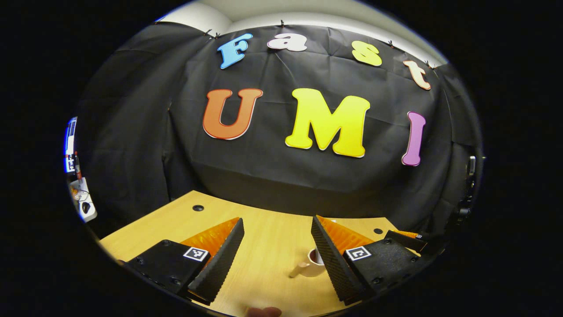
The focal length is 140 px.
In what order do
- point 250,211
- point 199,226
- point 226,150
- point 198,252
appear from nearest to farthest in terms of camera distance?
point 198,252 < point 199,226 < point 250,211 < point 226,150

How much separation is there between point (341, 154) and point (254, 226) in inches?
20.33

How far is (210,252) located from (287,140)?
0.611m

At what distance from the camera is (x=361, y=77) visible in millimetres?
568

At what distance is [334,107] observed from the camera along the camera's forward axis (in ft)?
2.001

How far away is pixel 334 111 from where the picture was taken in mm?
612

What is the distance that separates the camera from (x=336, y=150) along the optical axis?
24.48 inches

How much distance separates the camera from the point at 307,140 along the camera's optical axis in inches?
25.03

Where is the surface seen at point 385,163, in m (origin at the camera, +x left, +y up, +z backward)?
(-0.529, -0.013, -0.567)

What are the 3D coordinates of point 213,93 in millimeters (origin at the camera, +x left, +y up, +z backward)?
(390, 447, -665)

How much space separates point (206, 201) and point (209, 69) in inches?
35.60

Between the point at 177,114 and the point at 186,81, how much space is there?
0.272 meters

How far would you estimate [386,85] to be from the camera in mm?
524

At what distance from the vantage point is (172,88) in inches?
23.04

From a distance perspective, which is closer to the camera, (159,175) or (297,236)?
(297,236)

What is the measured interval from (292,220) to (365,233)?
32.5cm

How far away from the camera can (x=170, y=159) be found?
657 mm

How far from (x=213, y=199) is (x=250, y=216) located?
22.1 cm

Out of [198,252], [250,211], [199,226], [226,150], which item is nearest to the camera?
[198,252]

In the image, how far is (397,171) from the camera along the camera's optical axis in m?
0.576

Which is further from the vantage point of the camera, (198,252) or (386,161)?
(386,161)

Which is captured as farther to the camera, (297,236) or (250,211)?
(250,211)

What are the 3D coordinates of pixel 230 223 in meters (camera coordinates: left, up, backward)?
(0.048, -0.068, -0.118)
